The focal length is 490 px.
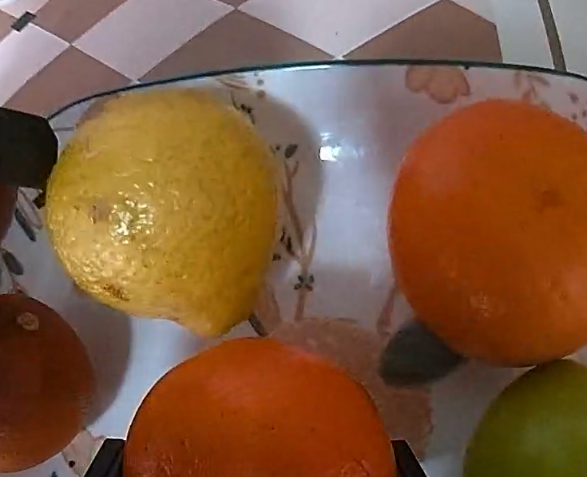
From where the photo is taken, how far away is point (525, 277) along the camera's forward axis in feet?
0.30

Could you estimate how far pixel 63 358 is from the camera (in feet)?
0.42

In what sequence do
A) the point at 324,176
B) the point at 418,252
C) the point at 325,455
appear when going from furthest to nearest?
the point at 324,176, the point at 418,252, the point at 325,455

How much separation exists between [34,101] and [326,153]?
14.6 centimetres

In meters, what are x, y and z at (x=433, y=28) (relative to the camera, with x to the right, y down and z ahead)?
(0.053, -0.080, 0.170)

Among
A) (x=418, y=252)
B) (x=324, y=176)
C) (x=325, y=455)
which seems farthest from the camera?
(x=324, y=176)

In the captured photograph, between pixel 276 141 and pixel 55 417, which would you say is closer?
pixel 55 417

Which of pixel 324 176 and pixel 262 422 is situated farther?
pixel 324 176

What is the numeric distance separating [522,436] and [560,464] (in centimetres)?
1.1

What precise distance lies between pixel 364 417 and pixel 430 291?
0.03 meters

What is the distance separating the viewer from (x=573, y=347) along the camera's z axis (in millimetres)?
98

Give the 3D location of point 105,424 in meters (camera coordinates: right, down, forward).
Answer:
(-0.064, 0.062, 0.151)

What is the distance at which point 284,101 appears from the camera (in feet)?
0.49

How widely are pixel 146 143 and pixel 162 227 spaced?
20 millimetres

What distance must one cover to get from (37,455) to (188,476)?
70mm

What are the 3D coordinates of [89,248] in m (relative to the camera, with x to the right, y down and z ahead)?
(-0.047, 0.001, 0.108)

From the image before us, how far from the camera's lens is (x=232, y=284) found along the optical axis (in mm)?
117

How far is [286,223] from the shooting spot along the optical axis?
0.15 meters

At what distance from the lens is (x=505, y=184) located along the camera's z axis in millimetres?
96

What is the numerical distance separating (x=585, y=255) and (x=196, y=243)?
0.08 metres

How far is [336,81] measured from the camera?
143 millimetres

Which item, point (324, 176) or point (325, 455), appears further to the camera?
point (324, 176)

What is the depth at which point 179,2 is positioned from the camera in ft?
0.65
